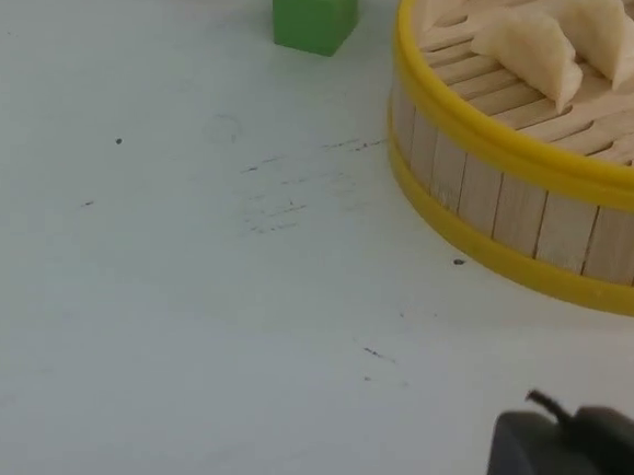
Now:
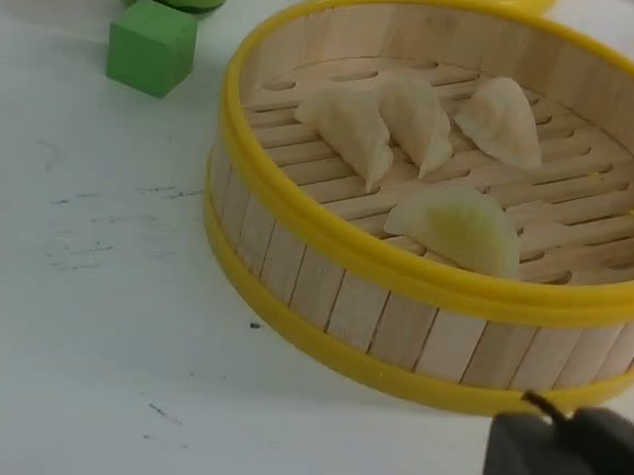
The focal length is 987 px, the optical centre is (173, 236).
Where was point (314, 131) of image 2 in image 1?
[494, 61]
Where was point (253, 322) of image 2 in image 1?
[456, 258]
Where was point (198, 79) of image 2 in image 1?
[366, 29]
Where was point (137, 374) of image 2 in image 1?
[349, 321]
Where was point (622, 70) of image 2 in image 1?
out of view
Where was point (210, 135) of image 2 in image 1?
[386, 83]
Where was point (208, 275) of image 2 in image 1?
[404, 218]
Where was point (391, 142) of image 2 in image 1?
[578, 59]
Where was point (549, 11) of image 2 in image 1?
out of view
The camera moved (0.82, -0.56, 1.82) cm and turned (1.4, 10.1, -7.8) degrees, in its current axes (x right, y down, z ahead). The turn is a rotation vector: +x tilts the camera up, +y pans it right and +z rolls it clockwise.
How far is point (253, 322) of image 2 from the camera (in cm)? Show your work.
In image 1: (456, 258)
Lens distortion: small
Corrected for the turn = (456, 258) rotated by (-1.4, -10.1, 7.8) degrees = (269, 306)
Parallax in x = 269 - 253 = 16 px
Pixels from centre = 269 - 173 = 96 px
Depth = (focal length · move right - pixels from centre · move ahead) / parallax = (987 · 0.82 - 96 · 1.82) / 16 = (809.34 - 174.72) / 16 = 634.62 / 16 = 39.7 cm
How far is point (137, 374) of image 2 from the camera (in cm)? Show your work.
In image 1: (349, 321)
Lens distortion: small
Corrected for the turn = (349, 321) rotated by (-1.4, -10.1, 7.8) degrees = (159, 355)
Parallax in x = 159 - 137 = 22 px
Pixels from centre = 159 - 173 = -14 px
Depth = (focal length · move right - pixels from centre · move ahead) / parallax = (987 · 0.82 - (-14) · 1.82) / 22 = (809.34 - (-25.48)) / 22 = 834.82 / 22 = 37.9 cm
